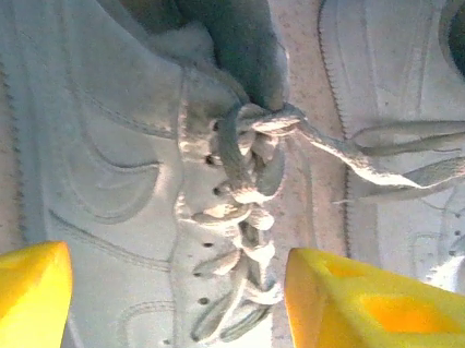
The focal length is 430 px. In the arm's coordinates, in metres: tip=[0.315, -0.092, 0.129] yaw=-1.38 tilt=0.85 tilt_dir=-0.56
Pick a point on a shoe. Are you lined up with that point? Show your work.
Shoe: at (402, 31)
Going straight down, the gripper lands at: (20, 214)
Gap right in the image ~ 0.225 m
Gap up in the image ~ 0.108 m
Image right, in the arm's axes = (cos(yaw), sin(yaw)) = (cos(-1.38), sin(-1.38)) = (0.190, -0.982)
Image up, in the arm's axes = (-sin(yaw), cos(yaw)) = (0.982, 0.190)
Move = gap right * image right + gap up * image up = 0.225 * (0.190, -0.982) + 0.108 * (0.982, 0.190) = (0.149, -0.200) m
Goal = tip + move = (0.315, -0.092) + (0.149, -0.200) = (0.464, -0.292) m
Distance to move = sqrt(0.149**2 + (-0.200)**2) = 0.249 m
Lined up (within 0.02 m)? 0.249 >= 0.02, so no
